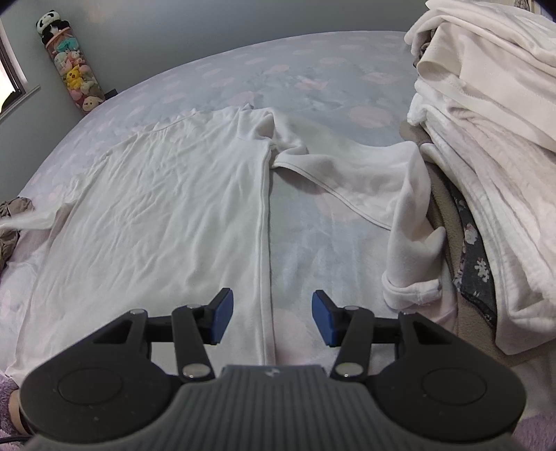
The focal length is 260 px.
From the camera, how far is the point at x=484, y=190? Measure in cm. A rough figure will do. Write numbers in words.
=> seventeen centimetres
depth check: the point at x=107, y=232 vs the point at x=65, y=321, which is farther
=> the point at x=107, y=232
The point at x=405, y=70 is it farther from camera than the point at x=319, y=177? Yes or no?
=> yes
